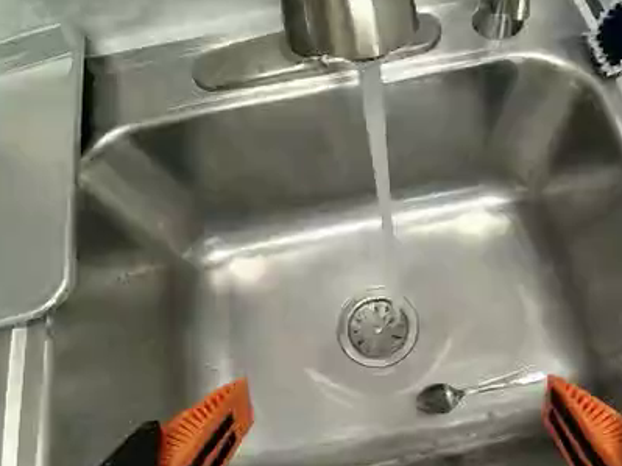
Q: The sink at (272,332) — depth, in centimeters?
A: 52.4 cm
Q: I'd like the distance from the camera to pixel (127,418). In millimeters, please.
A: 378 mm
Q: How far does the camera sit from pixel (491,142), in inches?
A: 18.2 in
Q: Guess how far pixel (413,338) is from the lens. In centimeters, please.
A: 47.8 cm
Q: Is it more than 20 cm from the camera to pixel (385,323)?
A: yes
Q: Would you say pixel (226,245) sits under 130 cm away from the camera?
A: yes
